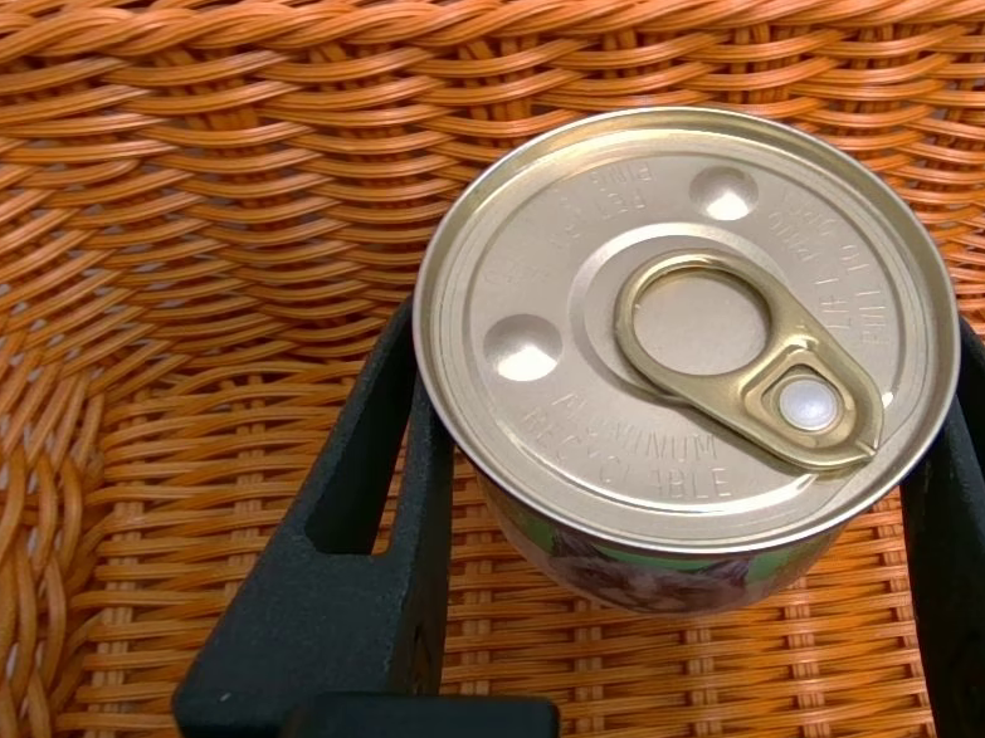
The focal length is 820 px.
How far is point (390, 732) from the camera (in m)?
0.062
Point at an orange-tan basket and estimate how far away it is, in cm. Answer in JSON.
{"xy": [126, 175], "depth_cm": 15.1}
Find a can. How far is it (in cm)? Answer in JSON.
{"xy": [684, 304], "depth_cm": 10.4}
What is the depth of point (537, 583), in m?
0.178
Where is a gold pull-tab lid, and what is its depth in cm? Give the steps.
Location: (796, 399)
Endpoints: (627, 281), (881, 427)
Size in pixels = √((881 - 627)² + (427 - 281)²) = 293 px
True size ≈ 3.5 cm
Depth = focal length · true size / size in pixels = 820 · 3.5 / 293 = 9.8 cm
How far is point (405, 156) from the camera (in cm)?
15.7
